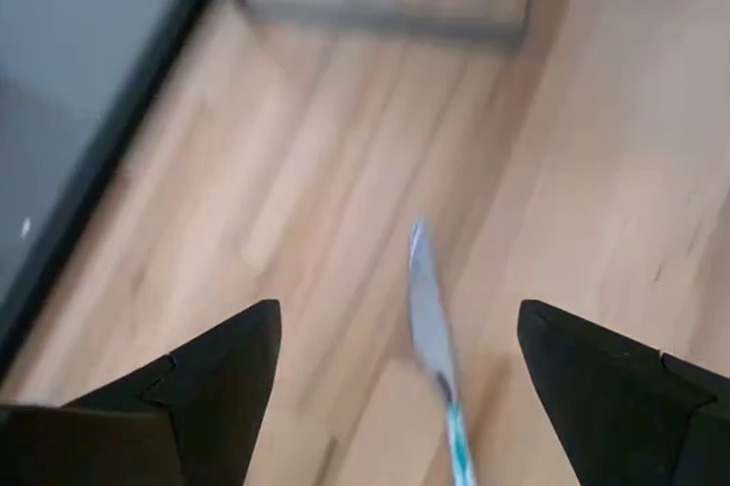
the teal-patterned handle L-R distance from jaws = 4 cm right
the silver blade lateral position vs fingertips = 3 cm right
